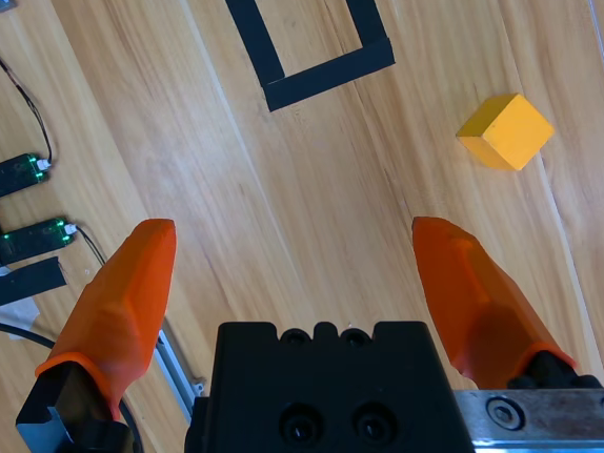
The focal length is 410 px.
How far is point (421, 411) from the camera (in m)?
0.066
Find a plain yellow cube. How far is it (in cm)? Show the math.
Position in the image: (506, 131)
Endpoints: (479, 107), (531, 158)
Size in the image = sqrt((531 - 479)^2 + (158 - 107)^2) = 73 px
Physical size ≈ 5.4 cm
Depth = focal length * physical size / size in the image = 410 * 5.4 / 73 = 30.3 cm
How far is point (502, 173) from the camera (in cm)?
32.9
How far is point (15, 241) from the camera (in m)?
0.311
